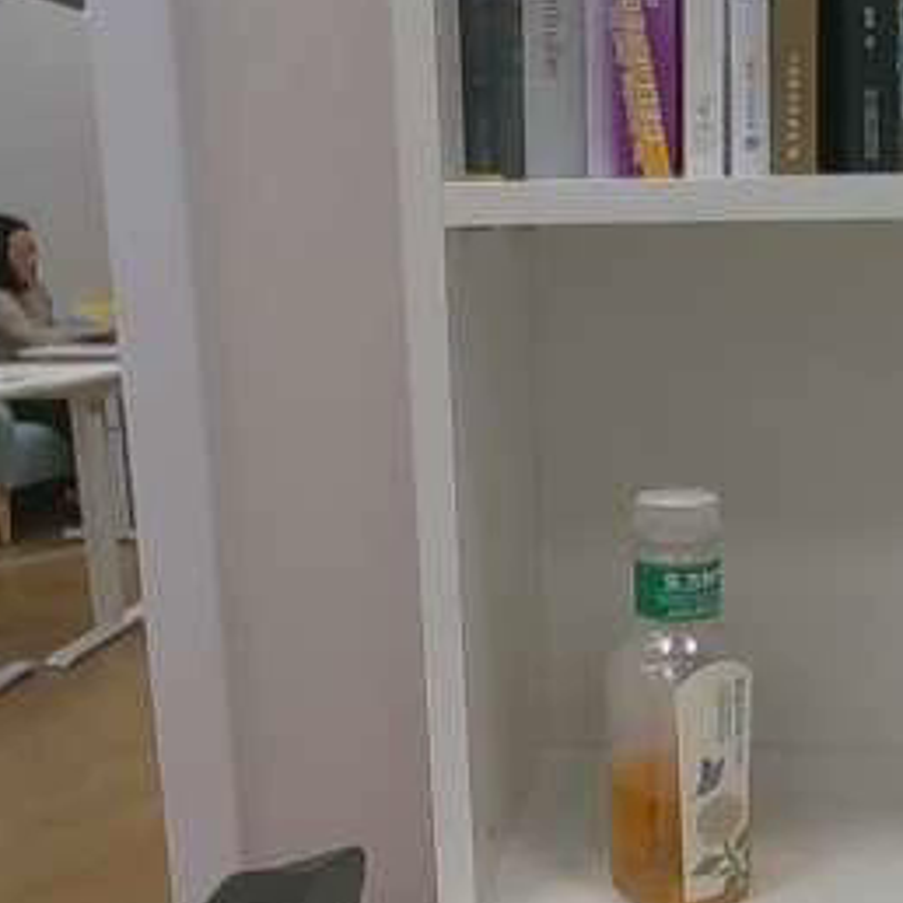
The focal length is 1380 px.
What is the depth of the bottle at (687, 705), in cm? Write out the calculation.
Real size ≈ 6.6 cm
Endpoints: (610, 705), (750, 705)
Size in the image = 750 − 610 = 140 px
Distance from the camera = focal length × real size / size in the image = 1380 × 6.6 / 140 = 65.1 cm
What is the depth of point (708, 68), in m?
0.617
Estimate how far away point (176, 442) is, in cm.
86.6
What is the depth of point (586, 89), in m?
0.635
